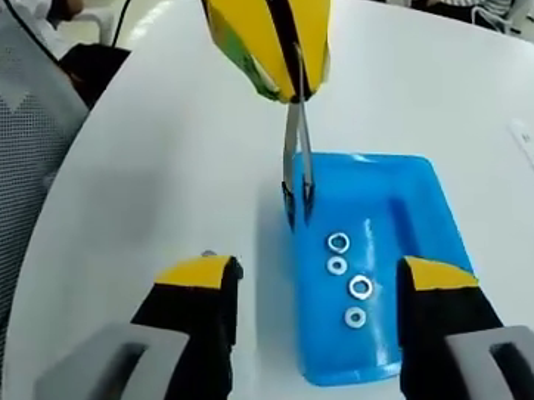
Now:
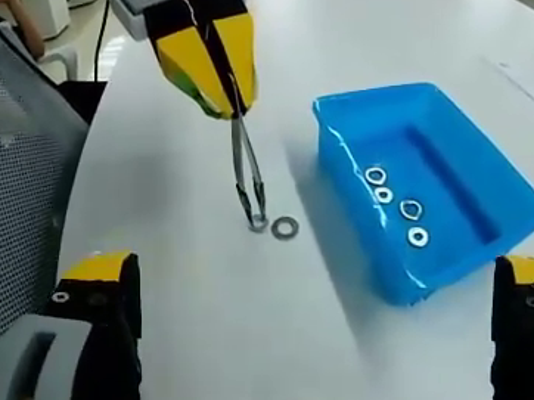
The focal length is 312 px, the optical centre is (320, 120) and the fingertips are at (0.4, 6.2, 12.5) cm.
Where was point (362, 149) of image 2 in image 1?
[334, 211]
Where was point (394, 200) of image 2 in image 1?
[346, 273]
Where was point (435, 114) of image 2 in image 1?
[421, 191]
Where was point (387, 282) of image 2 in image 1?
[305, 358]
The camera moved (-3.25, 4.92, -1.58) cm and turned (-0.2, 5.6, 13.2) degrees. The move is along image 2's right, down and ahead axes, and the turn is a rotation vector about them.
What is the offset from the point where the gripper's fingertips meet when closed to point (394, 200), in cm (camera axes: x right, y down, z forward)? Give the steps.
In image 1: (346, 273)
Lens distortion: too large to triangulate
Depth by eye ≈ 23.6 cm
Right of the camera ≈ 5.8 cm
Down from the camera ≈ 6.3 cm
Offset = (right, down, depth) − fingertips = (5.8, 6.3, 23.6) − (0.4, 6.2, 12.5) = (5.4, 0.1, 11.1) cm
Would closing now pinch that exact spot? no
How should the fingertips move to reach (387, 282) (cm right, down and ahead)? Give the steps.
In image 1: (305, 358)
Lens distortion: too large to triangulate
Depth by eye ≈ 17.2 cm
Right of the camera ≈ 4.1 cm
Down from the camera ≈ 10.1 cm
Offset = (right, down, depth) − fingertips = (4.1, 10.1, 17.2) − (0.4, 6.2, 12.5) = (3.7, 3.9, 4.7) cm
Would closing now pinch that exact spot? no
